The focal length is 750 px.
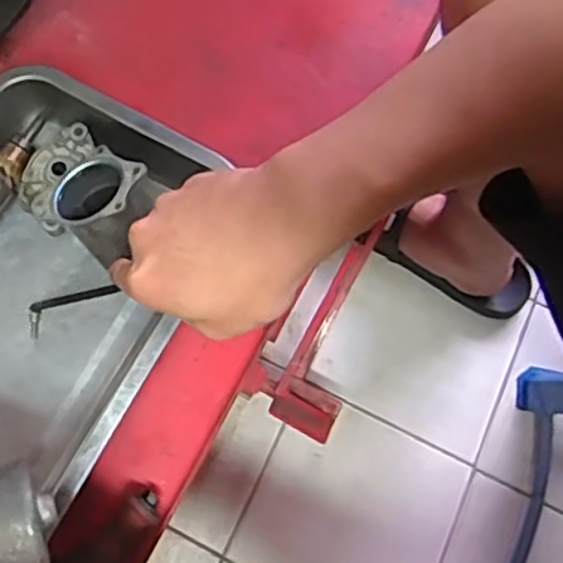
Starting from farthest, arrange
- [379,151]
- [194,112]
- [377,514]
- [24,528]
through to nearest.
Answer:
[377,514], [194,112], [379,151], [24,528]

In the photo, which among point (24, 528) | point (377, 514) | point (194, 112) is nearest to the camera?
point (24, 528)

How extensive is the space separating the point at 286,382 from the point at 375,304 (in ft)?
0.610

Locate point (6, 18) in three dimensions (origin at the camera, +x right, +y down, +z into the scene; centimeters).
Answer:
(-19.7, -18.9, 50.9)

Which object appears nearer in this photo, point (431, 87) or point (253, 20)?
point (431, 87)

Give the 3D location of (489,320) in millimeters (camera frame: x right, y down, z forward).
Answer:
(228, 40, 874)

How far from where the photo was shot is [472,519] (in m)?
0.827

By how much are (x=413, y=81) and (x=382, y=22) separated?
0.253 m

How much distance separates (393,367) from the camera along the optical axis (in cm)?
86.0

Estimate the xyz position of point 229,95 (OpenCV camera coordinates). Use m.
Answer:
(-0.040, -0.144, 0.569)

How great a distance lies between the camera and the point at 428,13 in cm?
58.5

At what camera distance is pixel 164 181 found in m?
0.539

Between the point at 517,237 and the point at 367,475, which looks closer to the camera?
the point at 517,237

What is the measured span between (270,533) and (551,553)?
11.07 inches

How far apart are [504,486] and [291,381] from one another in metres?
0.272

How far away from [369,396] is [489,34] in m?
0.549

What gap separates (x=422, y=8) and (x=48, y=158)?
315 millimetres

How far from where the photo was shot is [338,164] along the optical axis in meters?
0.359

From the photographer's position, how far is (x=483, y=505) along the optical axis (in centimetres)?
83.0

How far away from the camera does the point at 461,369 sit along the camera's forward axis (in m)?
0.869

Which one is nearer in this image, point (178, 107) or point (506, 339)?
point (178, 107)

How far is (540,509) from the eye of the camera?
83.4 centimetres

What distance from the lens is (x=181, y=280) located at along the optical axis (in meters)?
0.380
